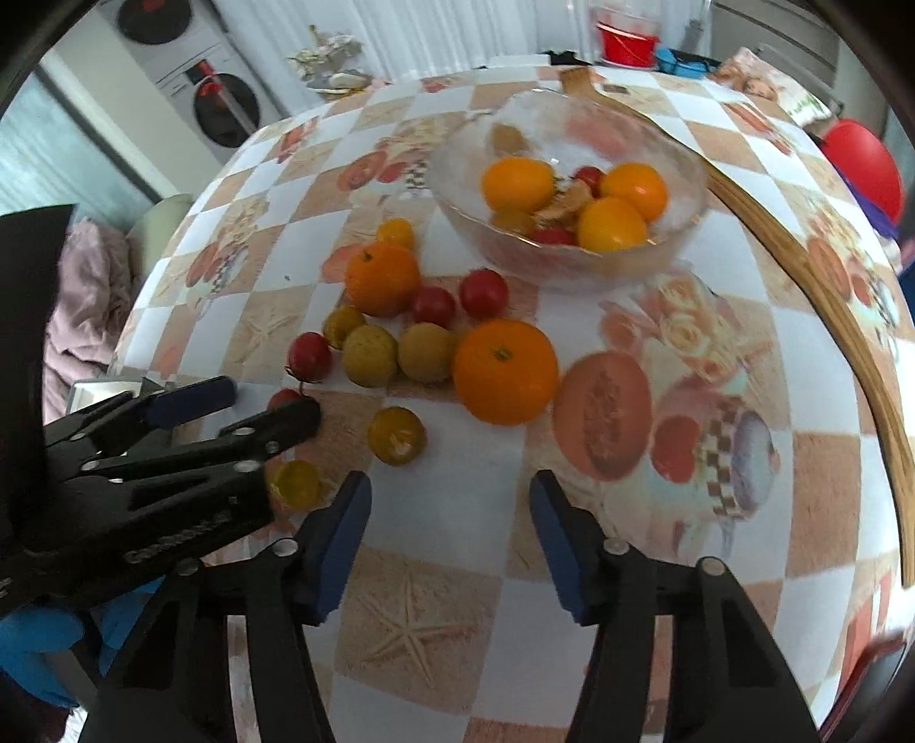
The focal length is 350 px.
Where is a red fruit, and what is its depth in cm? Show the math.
Pixel: (484, 290)
Endpoints: (459, 298), (508, 289)
Apparent span = √((508 − 459)² + (298 − 289)²) = 50 px
Physical span ≈ 2.1 cm
Depth = focal length × physical span / apparent span = 350 × 2.1 / 50 = 14.7 cm
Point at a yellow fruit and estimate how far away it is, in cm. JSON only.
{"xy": [611, 225], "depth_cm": 11.9}
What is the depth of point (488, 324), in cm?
12.1
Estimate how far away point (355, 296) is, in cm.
15.2
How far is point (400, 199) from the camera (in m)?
0.203
